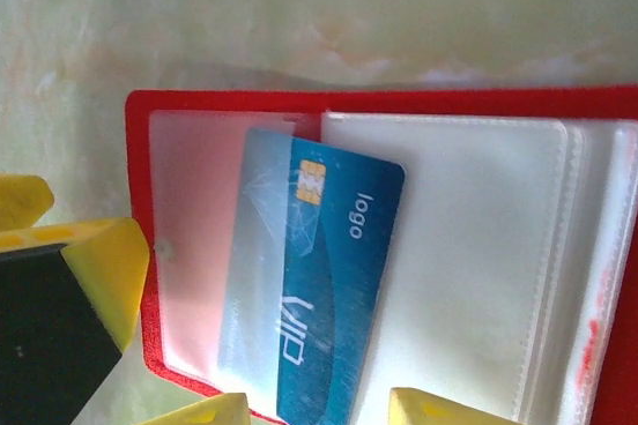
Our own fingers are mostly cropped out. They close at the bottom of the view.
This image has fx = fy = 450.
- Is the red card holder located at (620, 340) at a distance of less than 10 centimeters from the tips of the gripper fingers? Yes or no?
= Yes.
